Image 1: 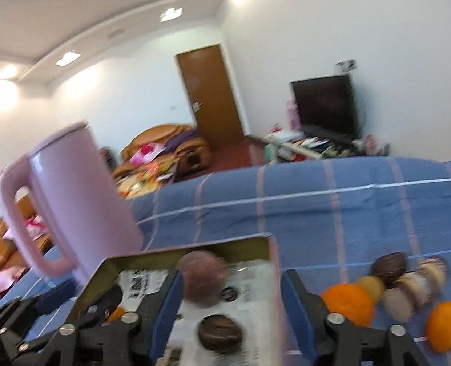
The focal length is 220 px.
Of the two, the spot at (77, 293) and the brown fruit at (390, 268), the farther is the spot at (77, 293).
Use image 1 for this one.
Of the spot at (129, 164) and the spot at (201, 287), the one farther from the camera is the spot at (129, 164).
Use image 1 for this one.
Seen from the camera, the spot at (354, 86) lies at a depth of 50 inches.
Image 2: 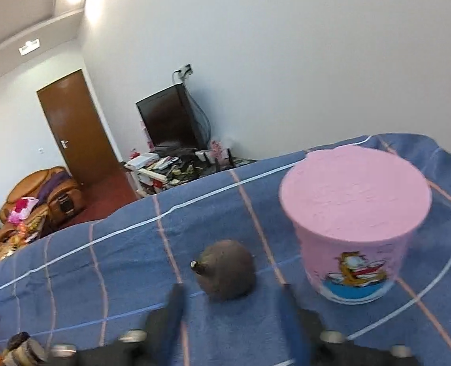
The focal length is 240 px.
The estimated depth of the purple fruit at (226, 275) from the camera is 7 inches.
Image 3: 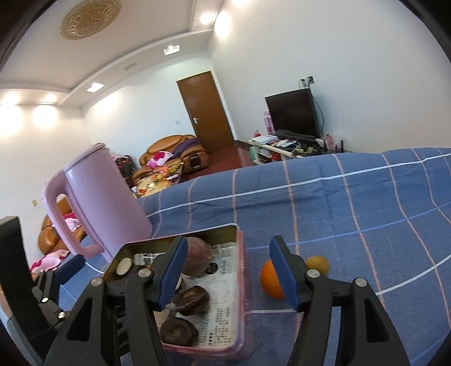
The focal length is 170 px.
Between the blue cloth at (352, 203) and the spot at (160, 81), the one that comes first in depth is the blue cloth at (352, 203).
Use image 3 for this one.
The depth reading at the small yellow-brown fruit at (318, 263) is 6 inches.
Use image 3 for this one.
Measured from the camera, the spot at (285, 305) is 5 inches away.
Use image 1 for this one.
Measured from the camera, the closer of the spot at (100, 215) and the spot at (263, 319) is the spot at (263, 319).
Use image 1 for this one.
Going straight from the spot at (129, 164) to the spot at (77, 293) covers 125 inches.
